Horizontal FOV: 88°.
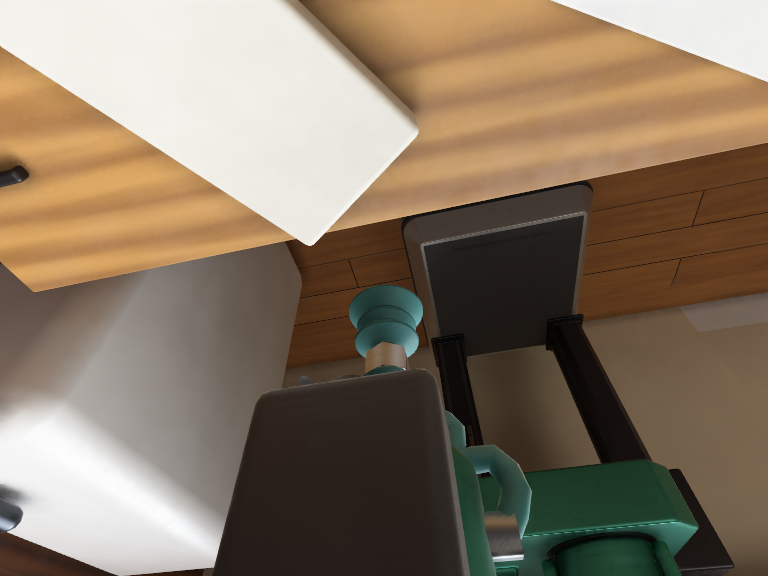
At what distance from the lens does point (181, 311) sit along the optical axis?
68.4 centimetres

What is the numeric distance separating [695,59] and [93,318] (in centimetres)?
67.7

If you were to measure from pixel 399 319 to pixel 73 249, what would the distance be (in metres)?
0.413

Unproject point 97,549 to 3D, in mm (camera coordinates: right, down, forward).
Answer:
(-468, 427, 655)

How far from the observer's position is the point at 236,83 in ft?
0.870

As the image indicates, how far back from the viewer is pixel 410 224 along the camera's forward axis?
3.358 ft

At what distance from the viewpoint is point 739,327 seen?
4.599 ft

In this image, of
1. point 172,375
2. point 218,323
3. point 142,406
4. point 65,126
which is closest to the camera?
point 65,126

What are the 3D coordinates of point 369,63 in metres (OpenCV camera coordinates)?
(-0.010, -0.162, 0.290)

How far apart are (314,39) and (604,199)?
3.924ft

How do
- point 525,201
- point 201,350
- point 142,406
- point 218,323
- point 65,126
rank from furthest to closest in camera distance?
point 525,201 > point 218,323 > point 201,350 > point 142,406 > point 65,126

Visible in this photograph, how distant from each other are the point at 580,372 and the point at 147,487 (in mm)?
980

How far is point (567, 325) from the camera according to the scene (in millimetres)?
1168

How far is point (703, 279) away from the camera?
1.431m

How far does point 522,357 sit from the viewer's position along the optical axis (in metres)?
1.508

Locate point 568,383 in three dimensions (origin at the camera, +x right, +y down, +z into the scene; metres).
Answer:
(0.517, 0.267, 1.123)

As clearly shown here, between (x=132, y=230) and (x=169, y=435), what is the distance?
36.6cm

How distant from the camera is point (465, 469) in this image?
83mm

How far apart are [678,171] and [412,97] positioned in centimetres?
119.6

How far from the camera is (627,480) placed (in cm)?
60.2

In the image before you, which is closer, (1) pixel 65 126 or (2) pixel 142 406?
(1) pixel 65 126

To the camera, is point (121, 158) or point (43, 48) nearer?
point (43, 48)

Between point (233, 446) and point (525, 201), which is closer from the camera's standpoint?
point (233, 446)
